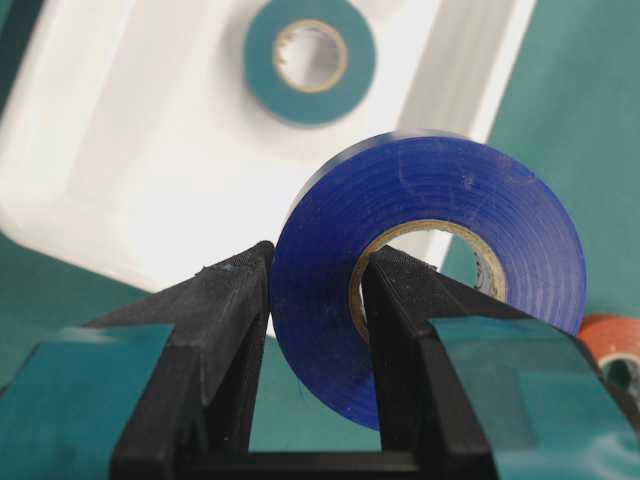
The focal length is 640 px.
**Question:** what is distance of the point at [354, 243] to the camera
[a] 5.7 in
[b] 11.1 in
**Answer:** [a] 5.7 in

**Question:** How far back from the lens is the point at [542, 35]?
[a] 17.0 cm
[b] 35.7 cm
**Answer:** [b] 35.7 cm

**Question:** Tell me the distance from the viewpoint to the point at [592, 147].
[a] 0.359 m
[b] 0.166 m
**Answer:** [a] 0.359 m

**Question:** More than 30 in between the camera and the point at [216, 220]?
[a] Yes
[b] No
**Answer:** [b] No

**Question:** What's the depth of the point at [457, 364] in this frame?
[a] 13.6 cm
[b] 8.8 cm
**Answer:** [b] 8.8 cm

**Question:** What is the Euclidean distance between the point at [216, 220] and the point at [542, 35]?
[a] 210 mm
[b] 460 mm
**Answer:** [a] 210 mm

